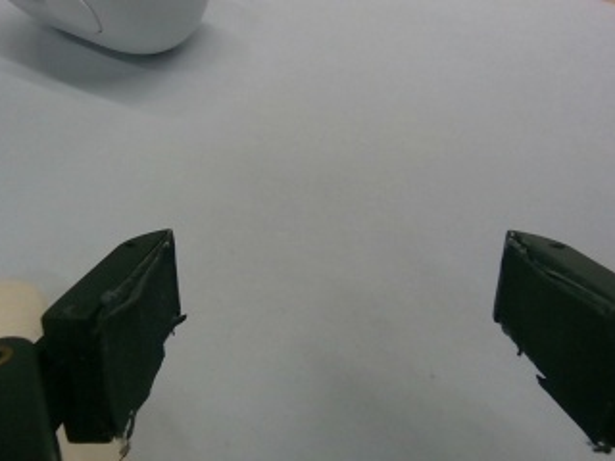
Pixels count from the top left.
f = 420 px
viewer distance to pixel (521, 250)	87 millimeters
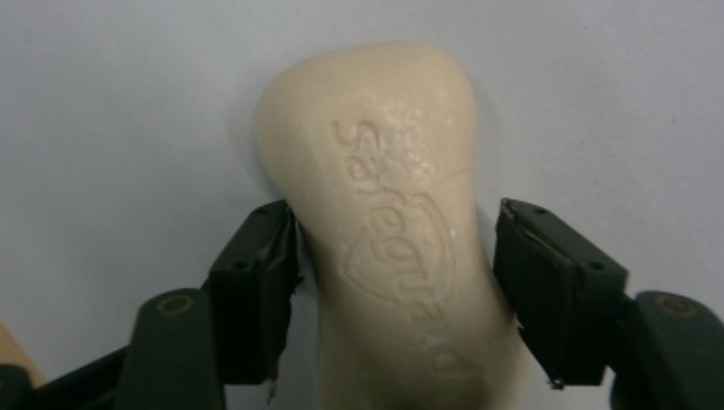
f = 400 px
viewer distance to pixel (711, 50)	123 millimeters
